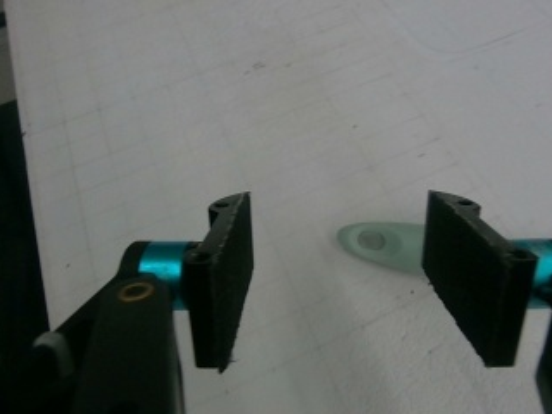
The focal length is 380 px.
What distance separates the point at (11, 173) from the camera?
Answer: 38.9 cm
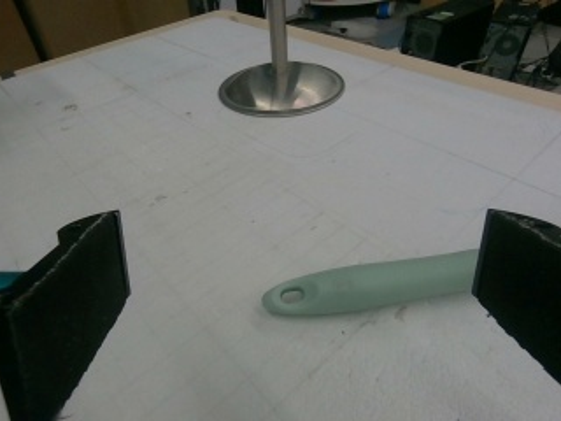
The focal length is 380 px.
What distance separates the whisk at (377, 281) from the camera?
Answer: 20.9 cm
